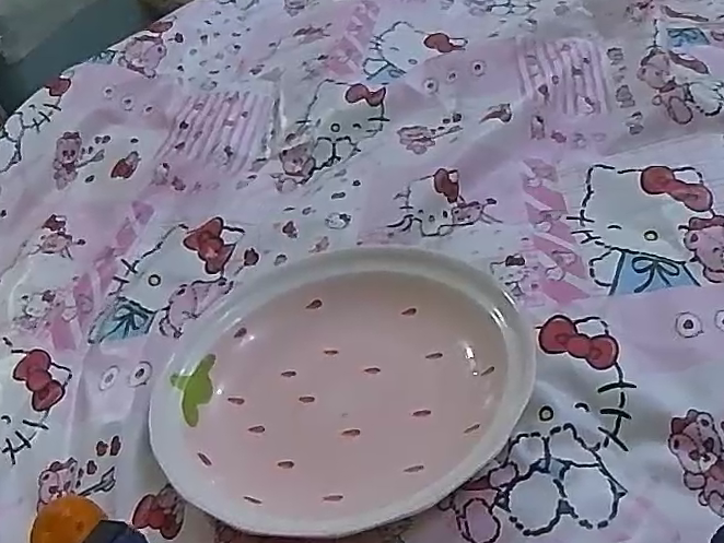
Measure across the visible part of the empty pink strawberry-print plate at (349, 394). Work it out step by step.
Physical size ≈ 19.7 cm
Edges: (155, 456), (530, 328)
Size in the image = √((530 − 155)² + (456 − 328)²) = 396 px
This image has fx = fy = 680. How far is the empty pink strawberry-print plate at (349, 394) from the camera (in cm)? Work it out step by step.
Depth = focal length × physical size / size in the image = 680 × 19.7 / 396 = 33.8 cm
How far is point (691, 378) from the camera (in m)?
0.311
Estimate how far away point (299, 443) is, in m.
0.338
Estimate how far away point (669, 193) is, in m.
0.421
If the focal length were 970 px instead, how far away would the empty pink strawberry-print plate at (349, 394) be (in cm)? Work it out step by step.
Depth = focal length × physical size / size in the image = 970 × 19.7 / 396 = 48.3 cm
